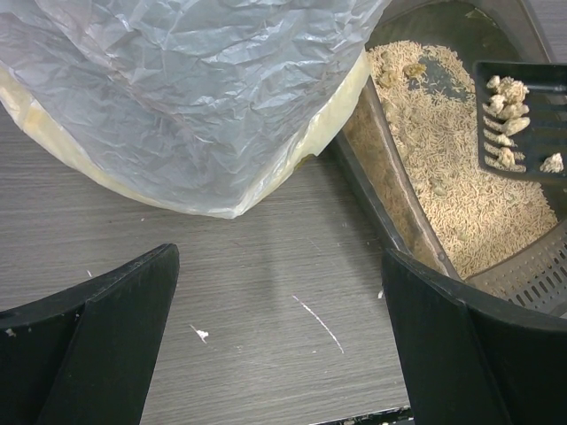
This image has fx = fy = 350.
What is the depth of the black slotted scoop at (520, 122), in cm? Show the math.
True size: about 9.8 cm
Endpoints: (520, 63), (520, 179)
Apparent size = 179 - 63 = 116 px
Depth = focal length * true size / apparent size = 350 * 9.8 / 116 = 29.6 cm
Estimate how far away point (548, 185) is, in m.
0.42
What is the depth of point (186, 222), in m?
0.35
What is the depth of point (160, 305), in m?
0.13
